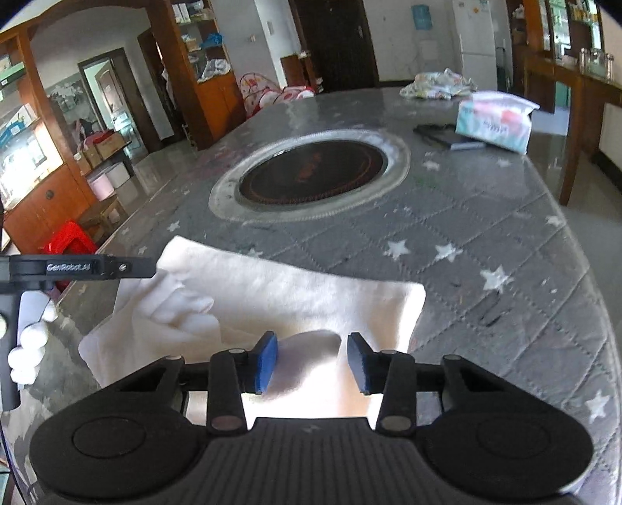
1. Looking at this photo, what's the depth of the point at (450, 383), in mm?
Measured from the camera, the point at (450, 383) is 69 mm away.
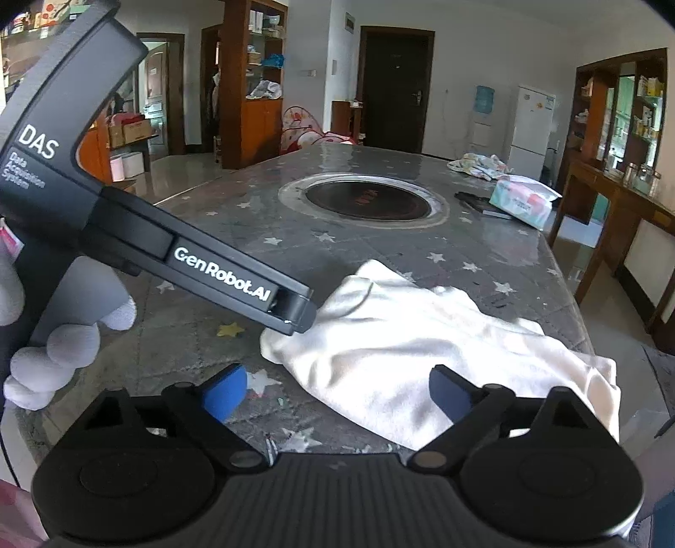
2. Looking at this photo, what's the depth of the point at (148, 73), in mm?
Measured from the camera, the point at (148, 73) is 3221 mm away.
